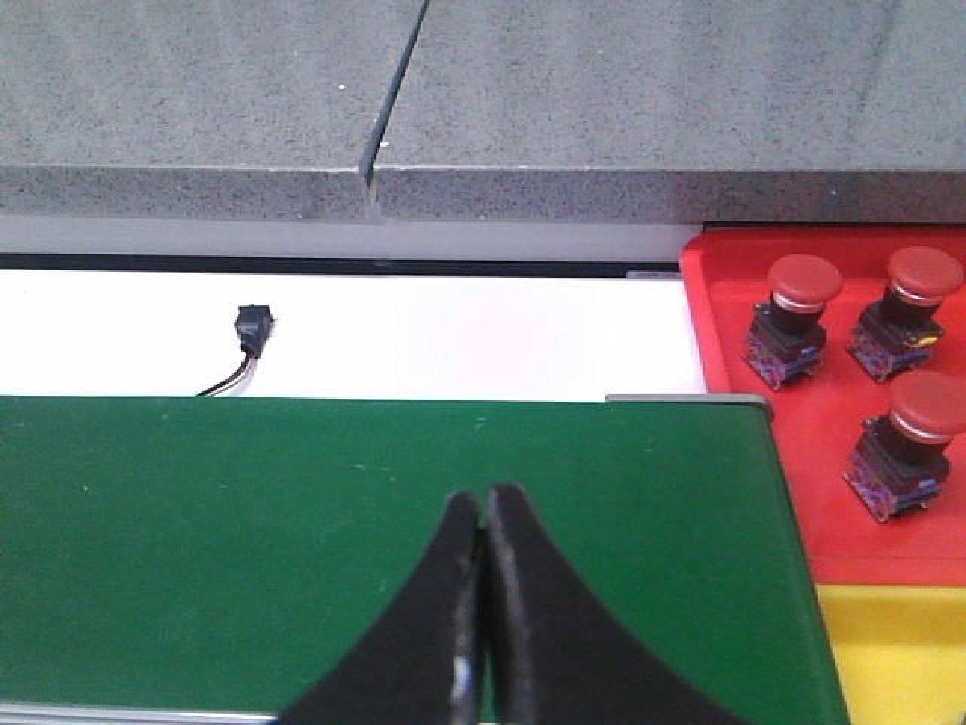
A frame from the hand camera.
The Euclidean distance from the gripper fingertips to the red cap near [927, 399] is 30.2 centimeters.
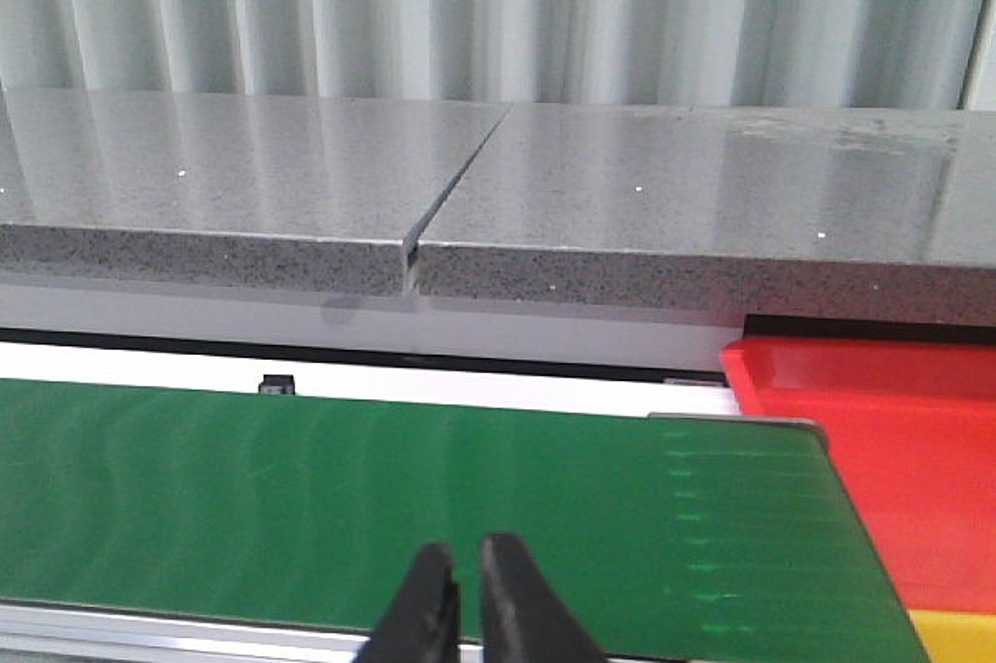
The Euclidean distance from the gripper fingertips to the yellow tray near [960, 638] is 28.8 centimeters.
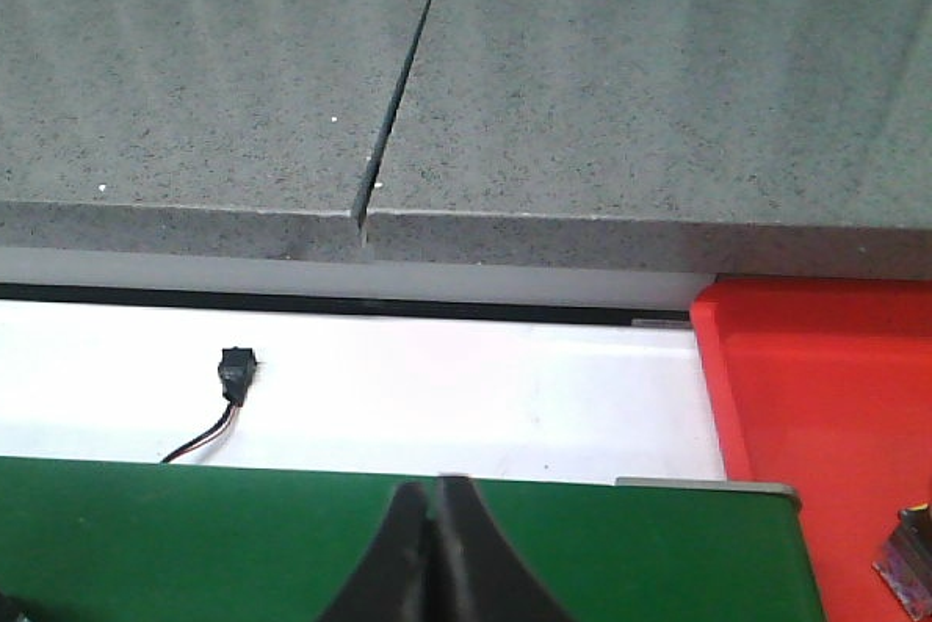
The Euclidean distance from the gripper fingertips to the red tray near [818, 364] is 43.6 centimeters.
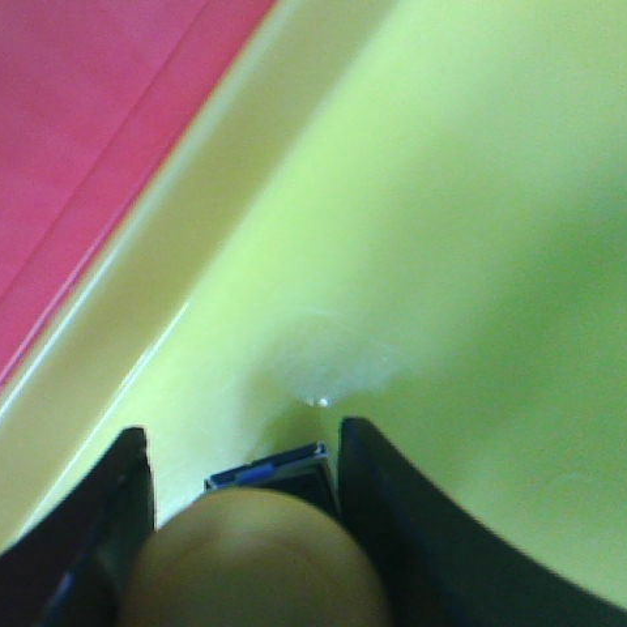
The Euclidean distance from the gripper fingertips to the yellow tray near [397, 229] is 8.2 centimeters.
